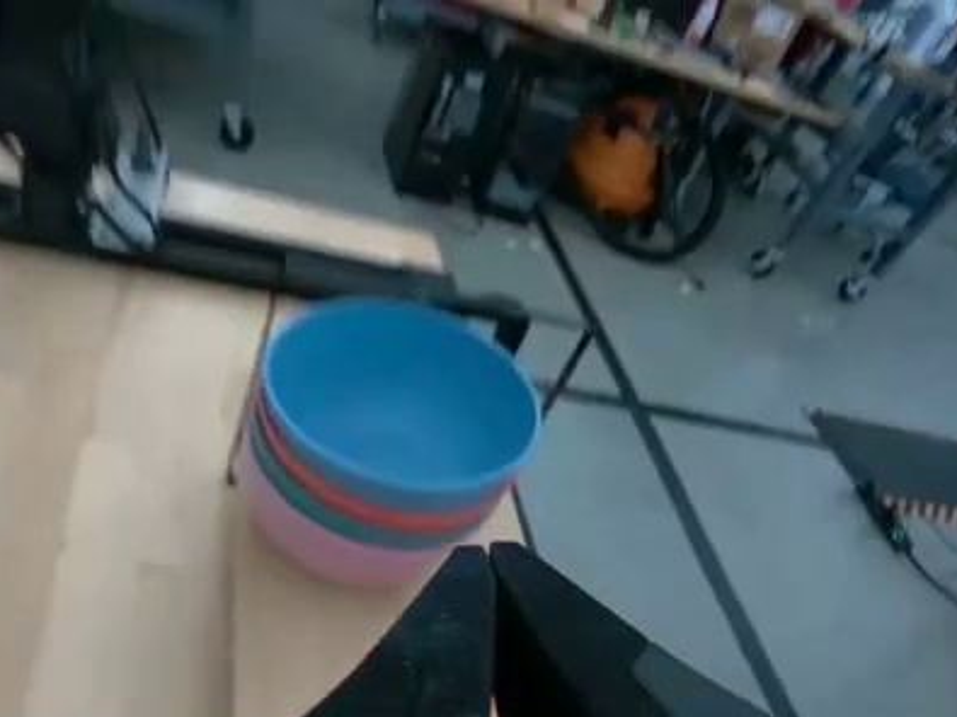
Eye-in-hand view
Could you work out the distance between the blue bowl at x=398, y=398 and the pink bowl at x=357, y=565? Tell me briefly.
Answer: Looks like 11.3 cm.
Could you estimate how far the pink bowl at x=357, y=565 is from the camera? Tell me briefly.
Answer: It's roughly 40.7 cm from the lens.
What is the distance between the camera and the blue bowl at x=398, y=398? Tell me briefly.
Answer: It's about 47.1 cm away.
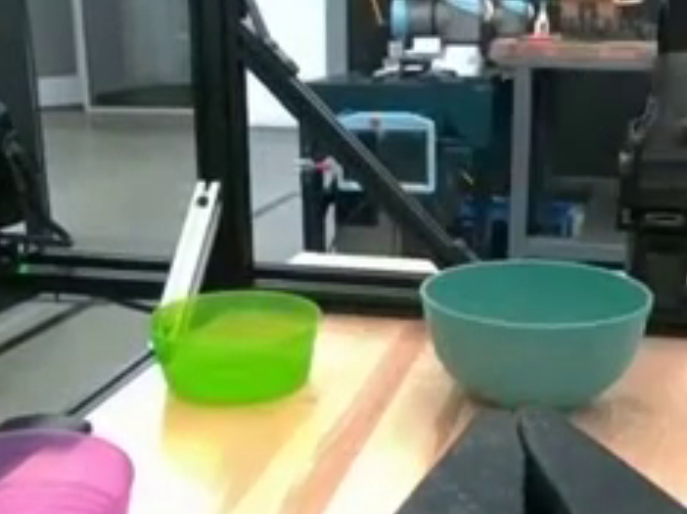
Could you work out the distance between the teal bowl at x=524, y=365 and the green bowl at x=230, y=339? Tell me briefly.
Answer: Looks like 21.5 cm.
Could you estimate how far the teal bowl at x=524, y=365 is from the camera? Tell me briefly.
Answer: It's roughly 57.1 cm from the lens.
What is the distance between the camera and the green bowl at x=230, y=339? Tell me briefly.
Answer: It's about 66.1 cm away.
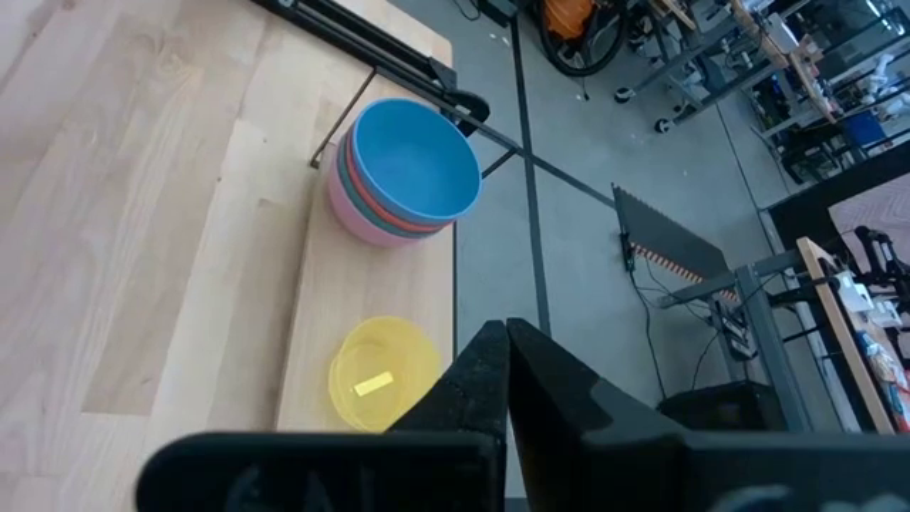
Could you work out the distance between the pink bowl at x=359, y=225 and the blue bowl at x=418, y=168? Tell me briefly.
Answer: Looks like 10.6 cm.
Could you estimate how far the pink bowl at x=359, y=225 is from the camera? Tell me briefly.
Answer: It's roughly 48.4 cm from the lens.
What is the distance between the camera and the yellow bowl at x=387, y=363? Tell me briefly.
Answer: It's about 49.7 cm away.
